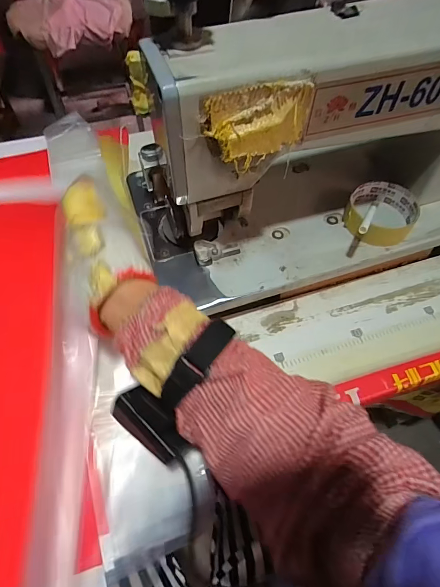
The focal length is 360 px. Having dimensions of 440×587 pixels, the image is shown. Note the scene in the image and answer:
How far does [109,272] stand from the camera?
0.282 m

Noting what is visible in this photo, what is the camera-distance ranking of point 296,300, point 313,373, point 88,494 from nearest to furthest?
point 88,494
point 313,373
point 296,300

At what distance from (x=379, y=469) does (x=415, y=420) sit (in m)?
0.957

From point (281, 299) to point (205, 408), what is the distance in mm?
221

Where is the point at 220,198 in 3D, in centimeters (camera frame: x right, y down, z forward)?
(0.1, -9.6, 36.1)

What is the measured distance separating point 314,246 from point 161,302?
0.736 feet

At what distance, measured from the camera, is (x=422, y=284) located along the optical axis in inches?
18.40

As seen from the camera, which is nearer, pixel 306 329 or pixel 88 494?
pixel 88 494

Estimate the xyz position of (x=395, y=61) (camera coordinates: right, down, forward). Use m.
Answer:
(0.140, -0.186, 0.287)

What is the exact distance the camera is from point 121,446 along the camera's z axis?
0.332 m

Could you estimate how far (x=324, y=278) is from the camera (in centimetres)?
41.9

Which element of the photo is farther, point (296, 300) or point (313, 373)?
point (296, 300)

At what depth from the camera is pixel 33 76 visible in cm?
172.1

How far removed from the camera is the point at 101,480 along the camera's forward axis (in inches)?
12.51

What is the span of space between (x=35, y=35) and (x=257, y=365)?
5.069 ft

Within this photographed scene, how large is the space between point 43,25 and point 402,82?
1.442 meters

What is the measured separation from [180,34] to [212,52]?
0.029 metres

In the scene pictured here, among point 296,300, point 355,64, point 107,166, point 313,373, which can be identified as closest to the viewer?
point 355,64

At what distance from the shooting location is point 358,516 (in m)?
0.199

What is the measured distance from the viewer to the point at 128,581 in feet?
1.300

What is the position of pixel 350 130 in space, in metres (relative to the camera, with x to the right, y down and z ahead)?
(0.121, -0.150, 0.331)

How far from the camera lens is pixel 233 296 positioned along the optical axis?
1.294 feet

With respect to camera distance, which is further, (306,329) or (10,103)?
(10,103)
